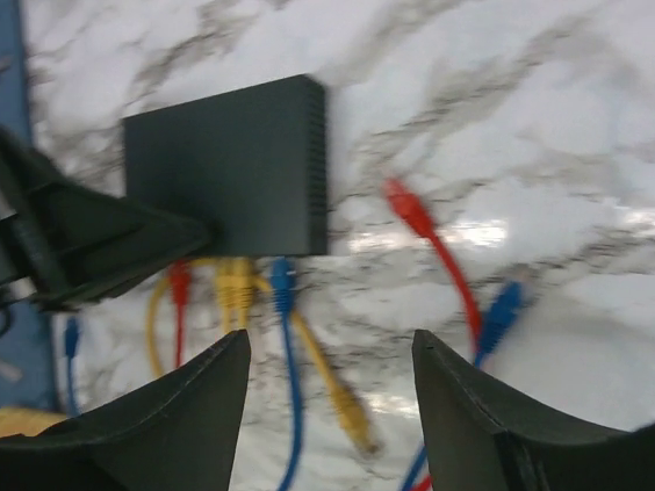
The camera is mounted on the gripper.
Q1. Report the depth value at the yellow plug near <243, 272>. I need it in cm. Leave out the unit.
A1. 28.4

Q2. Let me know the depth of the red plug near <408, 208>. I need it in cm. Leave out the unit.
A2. 24.0

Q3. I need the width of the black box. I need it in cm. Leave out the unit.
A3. 9.6

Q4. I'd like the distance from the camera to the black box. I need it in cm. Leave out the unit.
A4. 27.1

